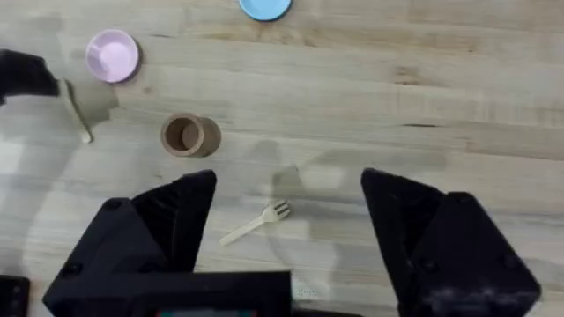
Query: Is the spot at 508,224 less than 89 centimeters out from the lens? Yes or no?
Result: Yes.
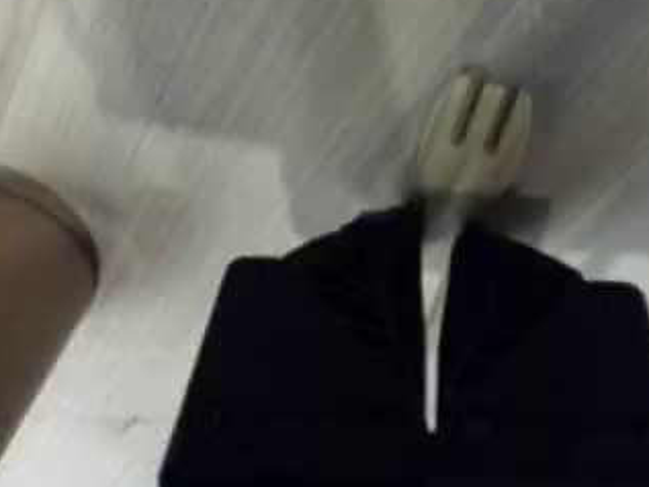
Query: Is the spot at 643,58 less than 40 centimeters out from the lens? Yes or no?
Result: Yes.
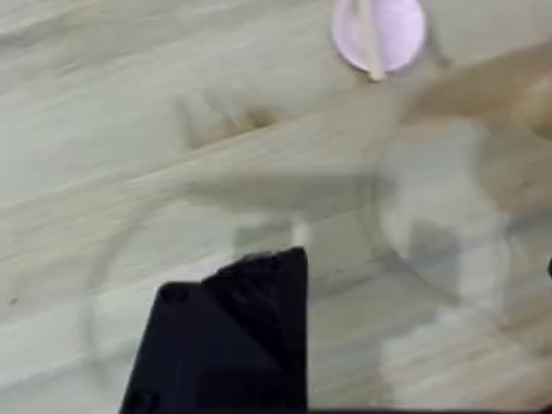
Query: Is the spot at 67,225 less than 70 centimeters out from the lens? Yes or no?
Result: Yes.
